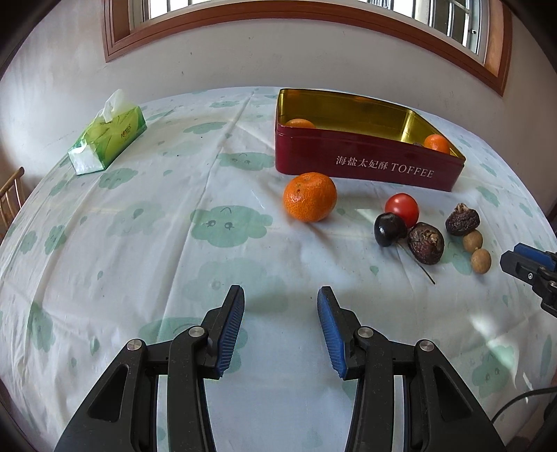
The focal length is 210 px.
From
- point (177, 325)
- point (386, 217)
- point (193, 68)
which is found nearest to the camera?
point (177, 325)

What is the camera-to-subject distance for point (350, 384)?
0.095 meters

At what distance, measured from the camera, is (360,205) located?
0.604ft

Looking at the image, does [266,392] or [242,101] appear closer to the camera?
[266,392]

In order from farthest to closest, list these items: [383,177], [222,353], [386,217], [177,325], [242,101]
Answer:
[242,101], [383,177], [386,217], [177,325], [222,353]

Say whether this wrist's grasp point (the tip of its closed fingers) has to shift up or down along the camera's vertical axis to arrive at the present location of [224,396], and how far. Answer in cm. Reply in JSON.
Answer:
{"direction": "down", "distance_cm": 5.4}

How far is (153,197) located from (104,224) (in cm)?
6.3

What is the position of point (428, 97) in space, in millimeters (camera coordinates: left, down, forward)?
(-508, -473, 488)

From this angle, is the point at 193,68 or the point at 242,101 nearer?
the point at 242,101

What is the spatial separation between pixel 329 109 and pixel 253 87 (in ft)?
0.820

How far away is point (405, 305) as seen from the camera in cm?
12.4

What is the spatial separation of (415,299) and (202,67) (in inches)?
30.04

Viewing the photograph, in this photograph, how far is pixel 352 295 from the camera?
0.131 m

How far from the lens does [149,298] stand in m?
0.124

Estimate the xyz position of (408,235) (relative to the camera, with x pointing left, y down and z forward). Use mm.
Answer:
(-105, 0, 152)

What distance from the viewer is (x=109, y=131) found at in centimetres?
22.3

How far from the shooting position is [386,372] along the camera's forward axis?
5.2 centimetres

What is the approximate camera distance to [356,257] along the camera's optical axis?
0.149 m

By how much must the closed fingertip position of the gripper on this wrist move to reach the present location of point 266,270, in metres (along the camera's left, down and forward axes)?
(0.009, -0.011, 0.012)

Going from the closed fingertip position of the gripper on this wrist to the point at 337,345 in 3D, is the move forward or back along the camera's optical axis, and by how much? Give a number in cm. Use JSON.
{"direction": "back", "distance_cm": 5.5}

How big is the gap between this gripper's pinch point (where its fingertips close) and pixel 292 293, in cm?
0.9

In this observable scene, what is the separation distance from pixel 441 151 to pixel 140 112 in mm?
464

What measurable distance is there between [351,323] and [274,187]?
143 mm

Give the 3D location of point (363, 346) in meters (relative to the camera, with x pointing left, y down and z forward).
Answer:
(-0.032, 0.042, 0.069)

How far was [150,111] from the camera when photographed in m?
0.392

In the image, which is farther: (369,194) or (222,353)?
(369,194)

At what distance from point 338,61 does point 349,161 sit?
532 millimetres
